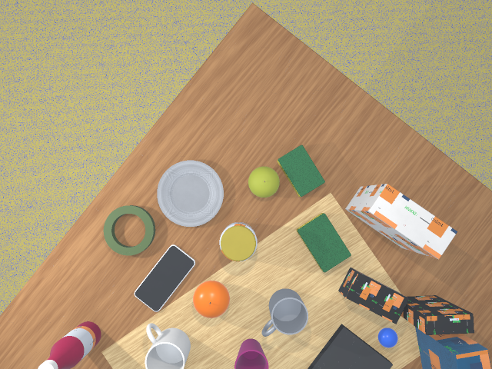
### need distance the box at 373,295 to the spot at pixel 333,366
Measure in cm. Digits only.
18.9

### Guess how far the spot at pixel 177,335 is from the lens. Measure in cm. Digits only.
103.9

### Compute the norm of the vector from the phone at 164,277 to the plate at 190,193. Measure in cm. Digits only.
20.0

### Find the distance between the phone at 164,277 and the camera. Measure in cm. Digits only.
108.0

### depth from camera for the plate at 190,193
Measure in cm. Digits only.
109.1

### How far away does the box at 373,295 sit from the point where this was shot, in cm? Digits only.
101.1

